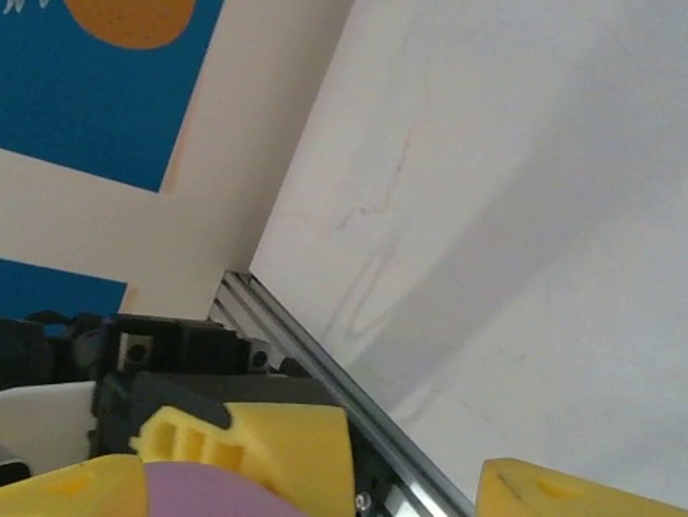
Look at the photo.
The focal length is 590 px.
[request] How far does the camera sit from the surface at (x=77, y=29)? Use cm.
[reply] Approximately 60.8 cm.
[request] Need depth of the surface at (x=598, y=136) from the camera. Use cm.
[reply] Approximately 41.3 cm.
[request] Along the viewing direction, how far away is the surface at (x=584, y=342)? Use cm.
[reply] Approximately 38.8 cm.
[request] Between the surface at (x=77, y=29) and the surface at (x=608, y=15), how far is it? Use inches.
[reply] Approximately 19.9 in.
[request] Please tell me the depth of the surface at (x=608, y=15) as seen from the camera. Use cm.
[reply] Approximately 42.7 cm.
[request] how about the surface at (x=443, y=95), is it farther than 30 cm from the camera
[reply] Yes.
